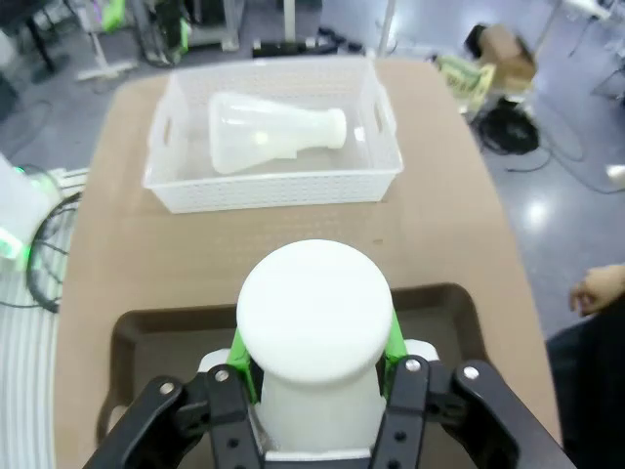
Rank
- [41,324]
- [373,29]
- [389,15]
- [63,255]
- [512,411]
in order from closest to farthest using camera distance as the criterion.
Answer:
1. [512,411]
2. [41,324]
3. [63,255]
4. [389,15]
5. [373,29]

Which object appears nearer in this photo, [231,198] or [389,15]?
[231,198]

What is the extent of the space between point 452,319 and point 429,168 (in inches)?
8.37

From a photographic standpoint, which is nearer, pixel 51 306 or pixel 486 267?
pixel 486 267

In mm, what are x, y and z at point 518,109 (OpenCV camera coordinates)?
(1171, -764, 1705)

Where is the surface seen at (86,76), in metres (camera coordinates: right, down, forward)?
(-1.559, -1.141, 1.891)

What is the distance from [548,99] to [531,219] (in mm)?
1101

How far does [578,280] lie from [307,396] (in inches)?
67.03

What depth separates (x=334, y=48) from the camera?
1837mm

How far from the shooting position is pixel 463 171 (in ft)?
1.532

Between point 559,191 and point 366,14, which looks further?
point 366,14

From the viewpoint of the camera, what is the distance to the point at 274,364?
10.0cm

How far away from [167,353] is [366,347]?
311mm

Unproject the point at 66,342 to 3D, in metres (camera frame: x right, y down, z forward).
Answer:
(-0.300, 0.120, 0.346)

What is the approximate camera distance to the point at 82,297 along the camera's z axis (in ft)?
1.222

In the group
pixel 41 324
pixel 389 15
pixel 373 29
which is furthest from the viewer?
pixel 373 29

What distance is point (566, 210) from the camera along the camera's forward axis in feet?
4.828

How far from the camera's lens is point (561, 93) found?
192.5 centimetres

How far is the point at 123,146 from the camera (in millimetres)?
480

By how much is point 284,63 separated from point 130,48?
2.316 meters

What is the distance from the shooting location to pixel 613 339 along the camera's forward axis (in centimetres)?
34.4

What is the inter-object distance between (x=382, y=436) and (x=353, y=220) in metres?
0.358

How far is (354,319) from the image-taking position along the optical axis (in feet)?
0.346
